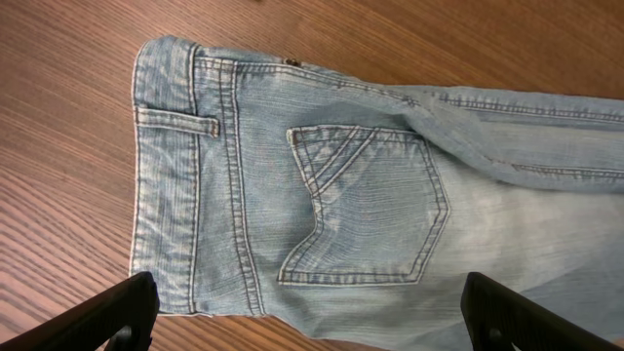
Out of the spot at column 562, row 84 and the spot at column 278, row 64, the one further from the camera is the spot at column 562, row 84.
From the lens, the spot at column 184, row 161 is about 25.1 centimeters away.
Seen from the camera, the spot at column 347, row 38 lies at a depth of 25.7 centimeters.
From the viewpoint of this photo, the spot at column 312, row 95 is 24.3 centimeters away.
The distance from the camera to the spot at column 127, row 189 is 25.0 centimeters.
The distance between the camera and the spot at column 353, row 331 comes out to 26.1 centimeters.
